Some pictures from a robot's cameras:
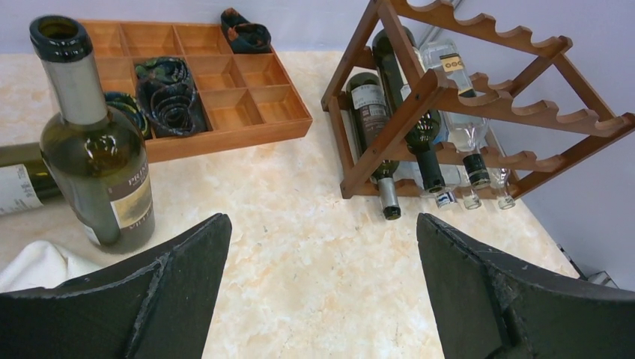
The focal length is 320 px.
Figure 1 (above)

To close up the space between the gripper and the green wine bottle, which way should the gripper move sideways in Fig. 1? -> left
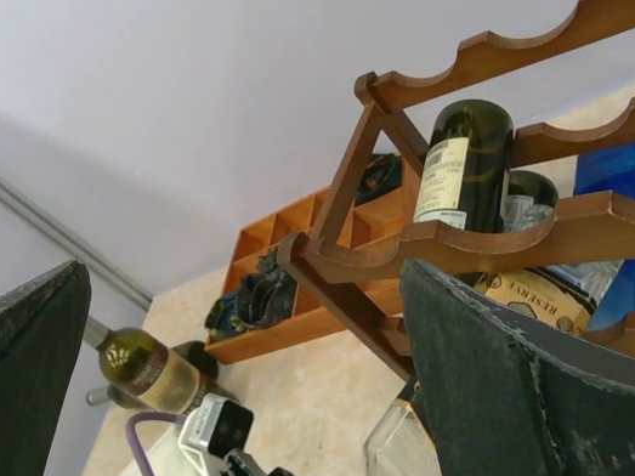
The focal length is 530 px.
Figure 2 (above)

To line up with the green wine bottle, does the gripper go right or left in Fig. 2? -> right
